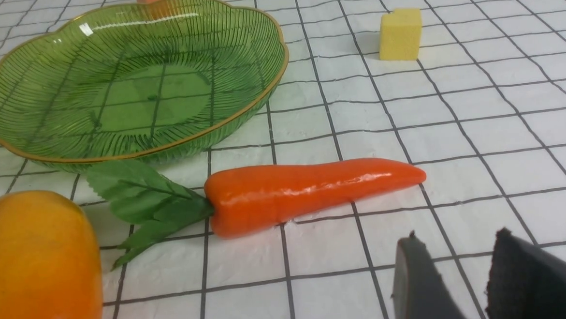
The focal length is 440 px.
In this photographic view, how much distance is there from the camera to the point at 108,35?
0.454 meters

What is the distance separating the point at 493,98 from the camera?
36.9 centimetres

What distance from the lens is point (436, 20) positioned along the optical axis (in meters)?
0.484

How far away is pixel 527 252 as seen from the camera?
98mm

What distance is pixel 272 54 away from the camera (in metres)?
0.402

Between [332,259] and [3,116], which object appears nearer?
[332,259]

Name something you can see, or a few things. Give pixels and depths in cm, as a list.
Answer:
- carrot [308, 189]: 27.5 cm

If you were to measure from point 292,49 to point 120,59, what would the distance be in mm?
176

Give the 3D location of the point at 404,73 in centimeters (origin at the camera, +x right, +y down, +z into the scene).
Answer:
(11.3, -8.0, 40.9)

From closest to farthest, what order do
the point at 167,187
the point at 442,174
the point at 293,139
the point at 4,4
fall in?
1. the point at 167,187
2. the point at 442,174
3. the point at 293,139
4. the point at 4,4

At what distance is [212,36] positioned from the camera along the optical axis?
1.505 ft

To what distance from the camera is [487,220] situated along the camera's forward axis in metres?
0.276

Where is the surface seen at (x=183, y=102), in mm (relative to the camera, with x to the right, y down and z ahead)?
(-90, -52, 401)

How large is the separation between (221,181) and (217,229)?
1.17 inches

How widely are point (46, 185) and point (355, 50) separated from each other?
0.305m

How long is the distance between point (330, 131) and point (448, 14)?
0.803 ft

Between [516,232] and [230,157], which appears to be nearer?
[516,232]

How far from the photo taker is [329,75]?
1.369 feet
